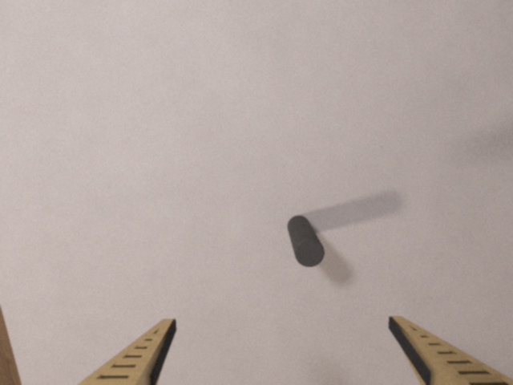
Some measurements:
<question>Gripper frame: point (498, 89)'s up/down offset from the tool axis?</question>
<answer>10.6 centimetres up</answer>
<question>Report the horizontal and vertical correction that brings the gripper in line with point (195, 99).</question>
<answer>6.2 centimetres to the left, 9.7 centimetres up</answer>
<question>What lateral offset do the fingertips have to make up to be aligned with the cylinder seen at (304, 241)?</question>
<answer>2.4 centimetres to the right</answer>
